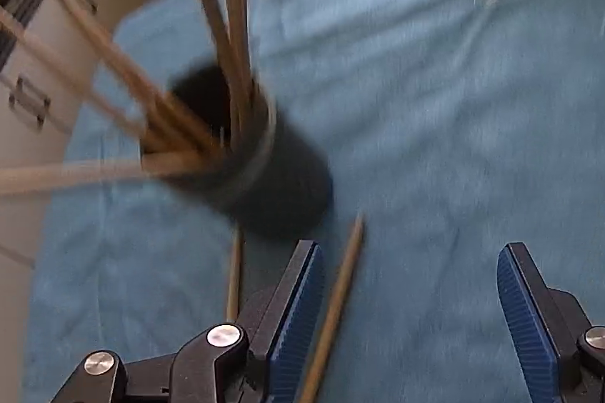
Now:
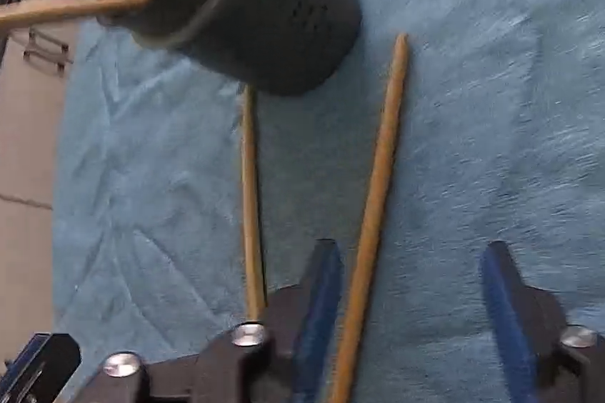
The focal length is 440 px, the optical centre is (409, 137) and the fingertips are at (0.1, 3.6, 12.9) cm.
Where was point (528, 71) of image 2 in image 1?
[445, 259]
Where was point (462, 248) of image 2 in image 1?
[388, 371]
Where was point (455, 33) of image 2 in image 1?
[398, 223]
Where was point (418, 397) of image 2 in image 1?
out of view
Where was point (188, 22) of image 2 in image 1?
[211, 190]
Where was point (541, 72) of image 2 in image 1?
[453, 260]
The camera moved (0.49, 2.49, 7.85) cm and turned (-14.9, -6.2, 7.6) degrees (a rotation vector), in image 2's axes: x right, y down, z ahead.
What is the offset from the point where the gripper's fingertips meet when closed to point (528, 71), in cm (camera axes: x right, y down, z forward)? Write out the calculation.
In image 1: (445, 259)
Lens distortion: too large to triangulate
Estimated depth ≈ 16.2 cm
Right of the camera ≈ 4.6 cm
Down from the camera ≈ -2.5 cm
From the fingertips = (right, down, depth) - fingertips = (4.6, -2.5, 16.2) - (0.1, 3.6, 12.9) = (4.5, -6.1, 3.3) cm
Would the fingertips close on that exact spot? no
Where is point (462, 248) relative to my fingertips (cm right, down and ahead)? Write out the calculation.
In image 1: (388, 371)
Lens distortion: too large to triangulate
Estimated depth ≈ 15.6 cm
Right of the camera = (x - centre x) · depth / focal length = (462 - 409) · 15.6 / 440 = 1.9 cm
Down from the camera = (y - centre y) · depth / focal length = (248 - 137) · 15.6 / 440 = 3.9 cm
From the fingertips = (right, down, depth) - fingertips = (1.9, 3.9, 15.6) - (0.1, 3.6, 12.9) = (1.8, 0.3, 2.7) cm
Would the fingertips close on that exact spot? no
